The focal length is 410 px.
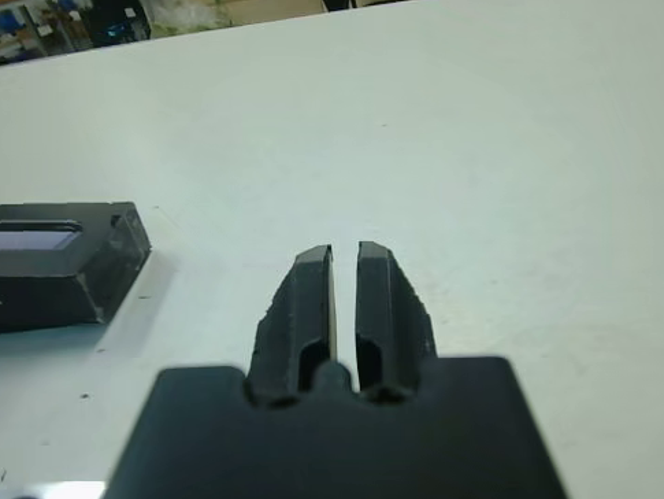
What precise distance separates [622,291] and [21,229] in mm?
244

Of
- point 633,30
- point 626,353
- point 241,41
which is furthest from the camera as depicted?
point 241,41

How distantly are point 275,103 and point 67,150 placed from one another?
17.1 cm

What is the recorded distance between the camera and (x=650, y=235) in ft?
0.521

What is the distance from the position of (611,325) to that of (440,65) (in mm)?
292

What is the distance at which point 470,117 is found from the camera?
0.268 metres

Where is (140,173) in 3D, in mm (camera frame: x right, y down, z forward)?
(-128, -51, 280)

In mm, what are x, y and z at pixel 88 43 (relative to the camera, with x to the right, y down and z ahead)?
(-2097, -1771, 3633)

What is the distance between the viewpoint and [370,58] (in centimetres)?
40.3

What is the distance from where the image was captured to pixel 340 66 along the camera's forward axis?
0.396 metres

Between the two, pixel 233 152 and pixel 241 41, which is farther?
pixel 241 41

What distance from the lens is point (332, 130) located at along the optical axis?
0.285 metres

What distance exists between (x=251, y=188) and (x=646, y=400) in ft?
0.668

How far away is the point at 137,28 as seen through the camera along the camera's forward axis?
11.303 feet

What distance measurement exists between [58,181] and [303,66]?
0.244m

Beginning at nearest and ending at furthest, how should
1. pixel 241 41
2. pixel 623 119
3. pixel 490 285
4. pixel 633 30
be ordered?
1. pixel 490 285
2. pixel 623 119
3. pixel 633 30
4. pixel 241 41

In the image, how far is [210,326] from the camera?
0.158 meters

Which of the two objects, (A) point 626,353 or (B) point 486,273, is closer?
(A) point 626,353

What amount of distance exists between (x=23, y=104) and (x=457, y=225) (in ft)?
1.706

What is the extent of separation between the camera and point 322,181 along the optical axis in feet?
0.764

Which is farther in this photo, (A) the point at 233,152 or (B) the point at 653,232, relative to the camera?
(A) the point at 233,152

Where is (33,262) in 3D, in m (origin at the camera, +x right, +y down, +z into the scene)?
(-0.117, 0.005, 0.162)

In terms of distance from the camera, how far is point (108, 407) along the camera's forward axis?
13.6 centimetres
